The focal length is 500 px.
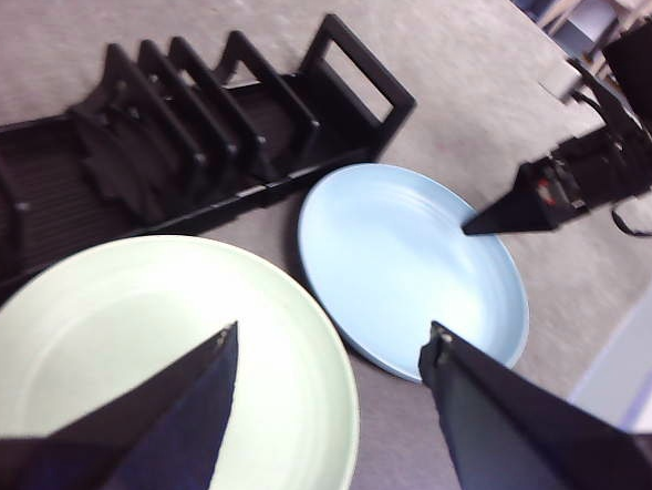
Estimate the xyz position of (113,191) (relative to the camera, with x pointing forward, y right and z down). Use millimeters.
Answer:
(335, -140, -36)

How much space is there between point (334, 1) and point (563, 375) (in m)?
0.49

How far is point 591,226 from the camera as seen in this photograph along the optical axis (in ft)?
1.85

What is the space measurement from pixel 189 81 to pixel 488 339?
304mm

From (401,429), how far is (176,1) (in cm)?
44.2

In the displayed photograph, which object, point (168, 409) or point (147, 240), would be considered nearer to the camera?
point (168, 409)

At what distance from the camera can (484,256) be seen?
1.511ft

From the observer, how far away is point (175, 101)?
331 mm

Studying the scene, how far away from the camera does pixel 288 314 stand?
0.33 meters

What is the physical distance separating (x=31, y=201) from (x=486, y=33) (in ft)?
2.19

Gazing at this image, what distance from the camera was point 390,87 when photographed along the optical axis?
0.42m

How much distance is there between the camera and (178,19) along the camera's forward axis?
482 mm

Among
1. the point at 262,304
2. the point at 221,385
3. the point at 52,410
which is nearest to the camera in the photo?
the point at 221,385

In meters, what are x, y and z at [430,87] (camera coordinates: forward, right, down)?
(0.598, 0.124, -0.189)

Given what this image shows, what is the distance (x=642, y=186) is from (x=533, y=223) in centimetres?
8.2

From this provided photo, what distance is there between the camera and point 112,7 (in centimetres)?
45.5

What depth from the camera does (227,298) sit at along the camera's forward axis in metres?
0.33

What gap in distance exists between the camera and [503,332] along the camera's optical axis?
412 mm

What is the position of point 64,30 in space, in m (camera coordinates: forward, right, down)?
(0.417, -0.215, -0.177)

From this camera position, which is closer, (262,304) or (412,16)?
(262,304)

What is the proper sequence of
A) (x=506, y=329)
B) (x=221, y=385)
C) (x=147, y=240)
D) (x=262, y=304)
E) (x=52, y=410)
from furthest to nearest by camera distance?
(x=506, y=329) > (x=262, y=304) > (x=147, y=240) > (x=52, y=410) > (x=221, y=385)

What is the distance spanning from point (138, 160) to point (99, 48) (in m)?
0.14

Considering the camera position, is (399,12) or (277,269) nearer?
(277,269)
